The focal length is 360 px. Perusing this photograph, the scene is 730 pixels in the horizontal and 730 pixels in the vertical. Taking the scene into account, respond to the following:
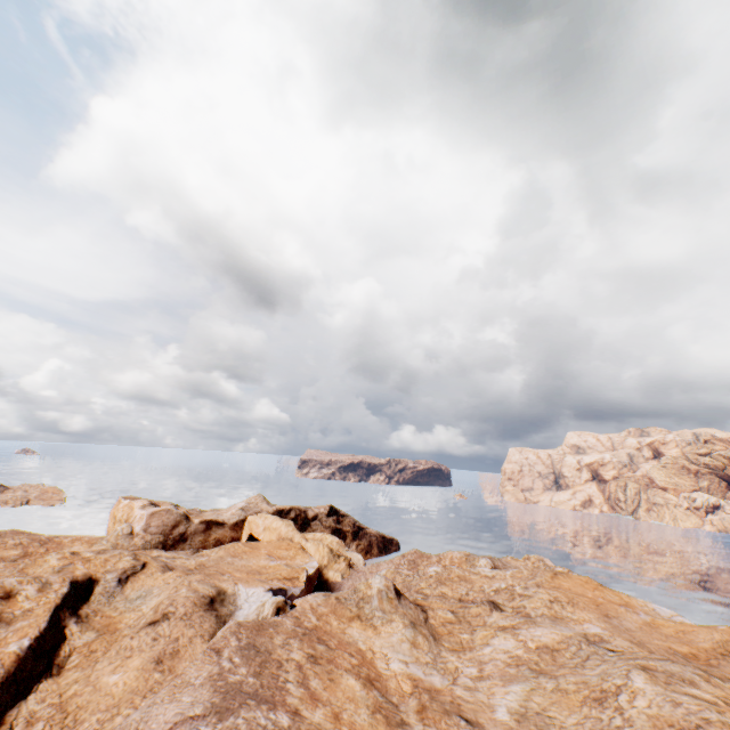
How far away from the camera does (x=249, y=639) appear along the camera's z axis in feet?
62.5

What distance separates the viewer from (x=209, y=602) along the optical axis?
23734mm

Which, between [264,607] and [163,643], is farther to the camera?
[264,607]

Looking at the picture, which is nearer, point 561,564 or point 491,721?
point 491,721

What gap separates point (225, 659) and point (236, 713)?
3.59 m

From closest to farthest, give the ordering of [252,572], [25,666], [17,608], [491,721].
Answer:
[491,721], [25,666], [17,608], [252,572]

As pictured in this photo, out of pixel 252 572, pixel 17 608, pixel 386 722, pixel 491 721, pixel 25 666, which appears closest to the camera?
pixel 386 722

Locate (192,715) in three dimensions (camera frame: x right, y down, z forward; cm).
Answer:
(-658, 1335, 1389)

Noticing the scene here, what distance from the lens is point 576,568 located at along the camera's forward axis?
77.4 meters

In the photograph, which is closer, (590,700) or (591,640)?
(590,700)

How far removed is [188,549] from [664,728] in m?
53.4

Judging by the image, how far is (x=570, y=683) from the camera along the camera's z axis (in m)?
18.2

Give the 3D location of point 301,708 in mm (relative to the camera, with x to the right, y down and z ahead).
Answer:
(-2627, 14273, 15148)

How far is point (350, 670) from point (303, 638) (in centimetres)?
326

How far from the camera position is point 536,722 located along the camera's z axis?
1652 cm

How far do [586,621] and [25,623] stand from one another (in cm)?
3605

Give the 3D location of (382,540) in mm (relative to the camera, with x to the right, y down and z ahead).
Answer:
(3727, 36906, 76938)

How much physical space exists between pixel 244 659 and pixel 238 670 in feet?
2.74

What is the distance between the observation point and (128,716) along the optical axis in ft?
51.5

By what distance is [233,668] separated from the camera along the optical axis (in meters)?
16.5

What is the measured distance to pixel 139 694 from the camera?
1745 centimetres

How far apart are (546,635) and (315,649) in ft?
48.3

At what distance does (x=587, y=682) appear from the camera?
1803 centimetres
